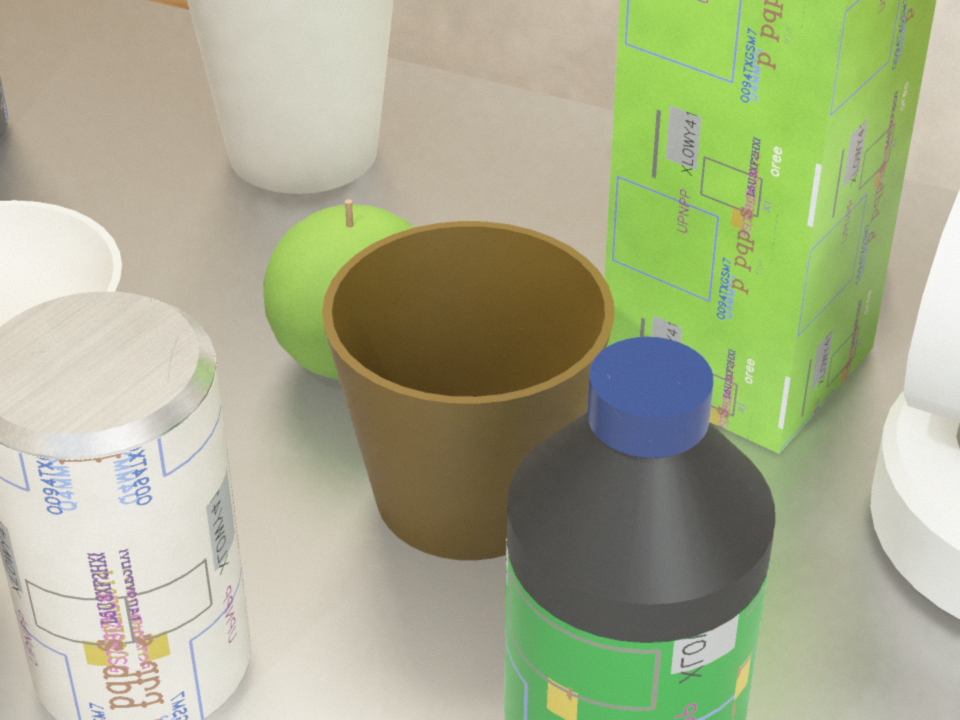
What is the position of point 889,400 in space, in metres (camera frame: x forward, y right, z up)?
(0.646, 0.146, -0.014)

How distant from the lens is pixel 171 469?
0.467 meters

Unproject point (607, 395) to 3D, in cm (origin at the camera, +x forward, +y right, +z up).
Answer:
(43.2, 3.0, -0.8)

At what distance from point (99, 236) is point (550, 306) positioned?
19.2 cm

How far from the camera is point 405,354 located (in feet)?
1.989

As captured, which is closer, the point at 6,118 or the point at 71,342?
the point at 71,342

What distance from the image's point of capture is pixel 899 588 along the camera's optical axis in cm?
57.7

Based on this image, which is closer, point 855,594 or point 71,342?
point 71,342

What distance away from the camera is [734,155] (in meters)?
0.565

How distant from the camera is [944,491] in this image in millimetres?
560

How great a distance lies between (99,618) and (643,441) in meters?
0.162

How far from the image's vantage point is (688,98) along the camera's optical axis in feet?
1.849

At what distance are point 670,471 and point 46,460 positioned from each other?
0.155 metres

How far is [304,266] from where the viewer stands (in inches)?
24.35

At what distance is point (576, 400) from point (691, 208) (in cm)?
8.3

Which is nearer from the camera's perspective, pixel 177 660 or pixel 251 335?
pixel 177 660

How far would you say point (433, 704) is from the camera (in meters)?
0.541
